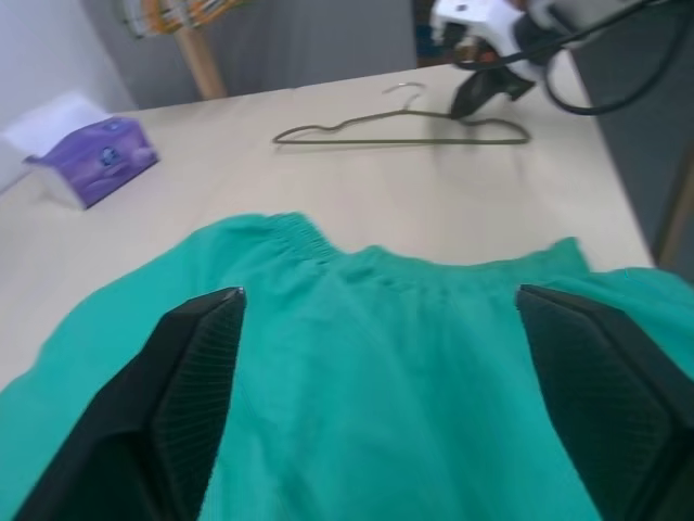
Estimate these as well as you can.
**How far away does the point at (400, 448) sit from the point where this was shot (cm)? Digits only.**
19.3

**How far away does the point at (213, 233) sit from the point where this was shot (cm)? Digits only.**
31.5

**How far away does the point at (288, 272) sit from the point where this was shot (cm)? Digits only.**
29.4

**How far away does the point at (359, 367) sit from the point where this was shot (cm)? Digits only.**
22.4

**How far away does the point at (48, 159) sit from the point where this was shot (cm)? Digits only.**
48.9

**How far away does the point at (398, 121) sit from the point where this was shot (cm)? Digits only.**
49.8

